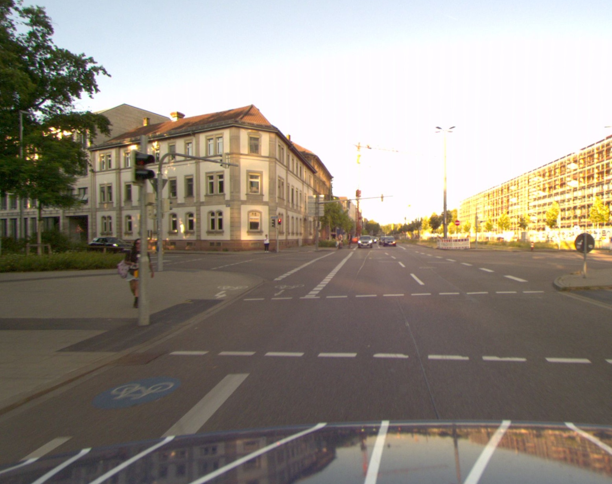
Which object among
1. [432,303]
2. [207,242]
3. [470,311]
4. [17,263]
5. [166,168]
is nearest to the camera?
[470,311]

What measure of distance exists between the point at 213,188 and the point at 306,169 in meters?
14.5

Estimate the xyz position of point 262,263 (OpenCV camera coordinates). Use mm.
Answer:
(-2194, 1224, 21214)

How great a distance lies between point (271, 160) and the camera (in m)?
37.4

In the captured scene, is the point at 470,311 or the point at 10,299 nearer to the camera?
the point at 470,311

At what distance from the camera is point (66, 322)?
839cm

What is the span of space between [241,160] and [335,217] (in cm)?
2368

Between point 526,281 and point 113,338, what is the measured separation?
1083cm

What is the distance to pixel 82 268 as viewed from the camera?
59.3 ft

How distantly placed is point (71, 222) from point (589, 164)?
8823cm

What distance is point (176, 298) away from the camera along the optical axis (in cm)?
1093

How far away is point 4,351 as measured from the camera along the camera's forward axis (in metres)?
6.48

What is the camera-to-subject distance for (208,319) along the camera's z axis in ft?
27.3

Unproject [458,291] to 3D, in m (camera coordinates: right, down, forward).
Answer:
(4.34, 1.41, 9.51)

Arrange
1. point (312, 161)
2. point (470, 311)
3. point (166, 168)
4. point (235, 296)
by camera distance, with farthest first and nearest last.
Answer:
point (312, 161), point (166, 168), point (235, 296), point (470, 311)

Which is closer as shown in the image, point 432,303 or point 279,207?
point 432,303

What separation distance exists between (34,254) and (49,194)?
4.15 m

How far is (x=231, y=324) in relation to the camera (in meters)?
7.67

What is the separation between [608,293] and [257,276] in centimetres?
1216

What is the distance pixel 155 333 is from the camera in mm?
7283

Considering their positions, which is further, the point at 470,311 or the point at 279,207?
the point at 279,207

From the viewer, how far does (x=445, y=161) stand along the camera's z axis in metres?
34.1

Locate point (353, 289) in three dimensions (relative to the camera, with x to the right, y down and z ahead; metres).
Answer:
(1.53, 1.46, 10.97)
